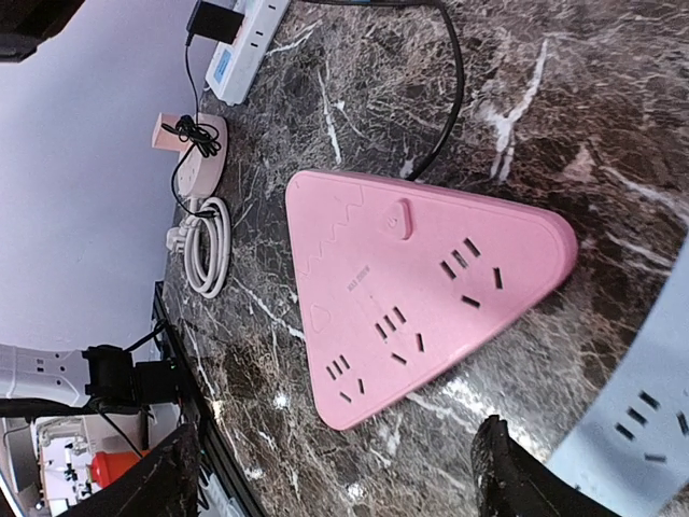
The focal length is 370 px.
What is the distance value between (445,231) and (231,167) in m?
0.295

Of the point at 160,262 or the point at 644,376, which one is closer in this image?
the point at 644,376

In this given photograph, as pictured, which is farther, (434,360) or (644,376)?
(434,360)

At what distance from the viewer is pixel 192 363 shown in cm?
45.6

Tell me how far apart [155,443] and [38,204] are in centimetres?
55.0

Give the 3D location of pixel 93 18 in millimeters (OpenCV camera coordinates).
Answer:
(-349, -347, 375)

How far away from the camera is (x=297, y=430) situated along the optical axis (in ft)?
0.853

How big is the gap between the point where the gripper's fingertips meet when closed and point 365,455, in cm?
13.1

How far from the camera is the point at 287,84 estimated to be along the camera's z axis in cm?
29.0

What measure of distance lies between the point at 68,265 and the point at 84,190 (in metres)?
0.139

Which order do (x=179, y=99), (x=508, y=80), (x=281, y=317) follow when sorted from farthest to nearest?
(x=179, y=99) > (x=281, y=317) > (x=508, y=80)

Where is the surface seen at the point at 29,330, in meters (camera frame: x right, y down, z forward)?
(-0.572, 0.133, 0.519)

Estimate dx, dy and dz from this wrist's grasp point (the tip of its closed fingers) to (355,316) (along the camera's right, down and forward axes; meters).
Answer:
(0.009, -0.027, 0.069)

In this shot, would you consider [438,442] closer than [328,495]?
Yes

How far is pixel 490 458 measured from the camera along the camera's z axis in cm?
7.9

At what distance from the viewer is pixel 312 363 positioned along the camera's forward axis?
0.616ft

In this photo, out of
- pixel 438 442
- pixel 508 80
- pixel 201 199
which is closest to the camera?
pixel 508 80

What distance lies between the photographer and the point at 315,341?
7.21 inches

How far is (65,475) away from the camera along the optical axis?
7.755 ft

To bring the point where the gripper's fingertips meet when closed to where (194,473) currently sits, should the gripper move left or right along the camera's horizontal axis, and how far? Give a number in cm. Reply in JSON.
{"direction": "left", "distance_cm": 4.0}

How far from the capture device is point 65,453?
255.0cm

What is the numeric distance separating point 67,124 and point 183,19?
23.4 cm

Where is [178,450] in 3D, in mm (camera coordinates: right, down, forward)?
(-40, 49, 79)

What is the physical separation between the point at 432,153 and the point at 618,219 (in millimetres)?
97

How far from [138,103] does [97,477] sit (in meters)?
0.741

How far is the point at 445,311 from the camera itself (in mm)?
132

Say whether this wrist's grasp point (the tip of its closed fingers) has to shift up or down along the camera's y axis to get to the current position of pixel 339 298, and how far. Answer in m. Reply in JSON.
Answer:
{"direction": "up", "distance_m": 0.034}
